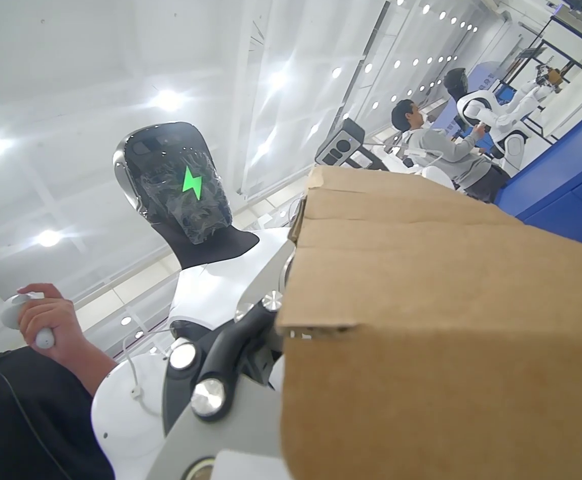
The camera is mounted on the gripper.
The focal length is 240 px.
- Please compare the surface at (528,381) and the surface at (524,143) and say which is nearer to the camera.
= surface at (528,381)
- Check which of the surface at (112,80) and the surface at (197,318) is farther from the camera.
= surface at (112,80)
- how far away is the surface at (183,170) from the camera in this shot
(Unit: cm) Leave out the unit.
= 42.0
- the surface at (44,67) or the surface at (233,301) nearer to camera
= surface at (233,301)
